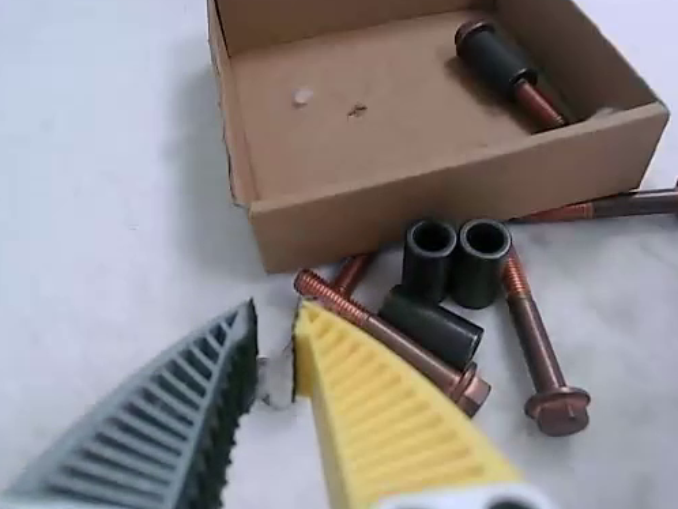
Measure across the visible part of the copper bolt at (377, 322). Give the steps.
Physical size ≈ 8.6 cm
Opposite edges: (305, 270), (485, 400)
Size in pixels = √((485 - 305)² + (400 - 270)²) = 222 px
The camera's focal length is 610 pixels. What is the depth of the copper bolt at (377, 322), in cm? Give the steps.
Distance = focal length × physical size / size in pixels = 610 × 8.6 / 222 = 23.6 cm
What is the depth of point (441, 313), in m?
0.240
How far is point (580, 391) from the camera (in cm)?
21.5
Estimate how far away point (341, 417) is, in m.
0.098
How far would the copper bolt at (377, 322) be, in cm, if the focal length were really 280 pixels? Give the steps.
Distance = focal length × physical size / size in pixels = 280 × 8.6 / 222 = 10.8 cm
